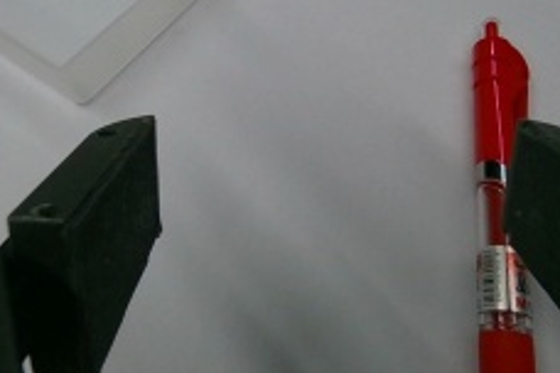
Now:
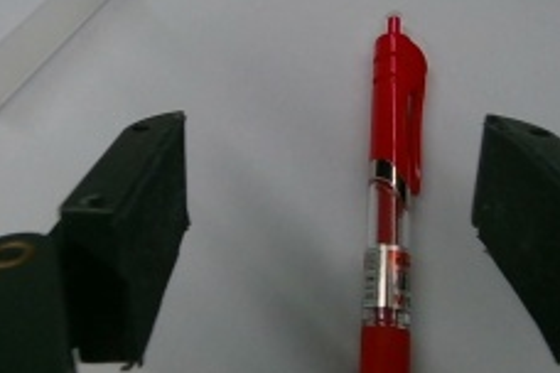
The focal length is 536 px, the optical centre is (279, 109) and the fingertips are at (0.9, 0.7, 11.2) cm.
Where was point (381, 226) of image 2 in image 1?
[494, 228]
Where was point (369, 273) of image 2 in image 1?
[486, 276]
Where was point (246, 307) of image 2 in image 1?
[351, 308]
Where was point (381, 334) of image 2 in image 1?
[502, 339]
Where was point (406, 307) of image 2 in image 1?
[528, 311]
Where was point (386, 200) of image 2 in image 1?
[499, 202]
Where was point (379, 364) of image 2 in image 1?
[501, 369]
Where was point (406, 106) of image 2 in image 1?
[511, 109]
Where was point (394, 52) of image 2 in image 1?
[493, 56]
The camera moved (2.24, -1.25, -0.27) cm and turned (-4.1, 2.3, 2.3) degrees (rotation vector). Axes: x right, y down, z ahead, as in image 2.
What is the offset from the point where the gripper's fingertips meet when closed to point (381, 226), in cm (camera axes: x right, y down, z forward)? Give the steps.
In image 1: (494, 228)
Lens distortion: small
With the camera's turn undone = (494, 228) rotated by (4.1, -2.3, -2.3) degrees = (471, 179)
Shift in x = 471 - 381 = 90 px
Pixels from centre = 471 - 279 = 192 px
Depth = (focal length × move right - pixels from centre × move ahead) / shift = (536 × 2.24 - 192 × (-0.27)) / 90 = (1200.64 - (-51.84)) / 90 = 1252.48 / 90 = 13.9 cm
Right of the camera = (x - centre x) × depth / focal length = (381 - 279) × 13.9 / 536 = 2.6 cm
Down from the camera = (y - centre y) × depth / focal length = (226 - 109) × 13.9 / 536 = 3.0 cm
Offset = (right, down, depth) - fingertips = (2.6, 3.0, 13.9) - (0.9, 0.7, 11.2) = (1.7, 2.3, 2.7) cm
Would the fingertips close on that exact spot? no
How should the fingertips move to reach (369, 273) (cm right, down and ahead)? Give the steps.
In image 1: (486, 276)
Lens distortion: small
With the camera's turn undone = (486, 276) rotated by (4.1, -2.3, -2.3) degrees = (464, 225)
Shift in x = 464 - 369 = 95 px
Pixels from centre = 464 - 279 = 185 px
Depth = (focal length × move right - pixels from centre × move ahead) / shift = (536 × 2.24 - 185 × (-0.27)) / 95 = (1200.64 - (-49.95)) / 95 = 1250.59 / 95 = 13.2 cm
Right of the camera = (x - centre x) × depth / focal length = (369 - 279) × 13.2 / 536 = 2.2 cm
Down from the camera = (y - centre y) × depth / focal length = (273 - 109) × 13.2 / 536 = 4.0 cm
Offset = (right, down, depth) - fingertips = (2.2, 4.0, 13.2) - (0.9, 0.7, 11.2) = (1.3, 3.3, 2.0) cm
Would the fingertips close on that exact spot? no
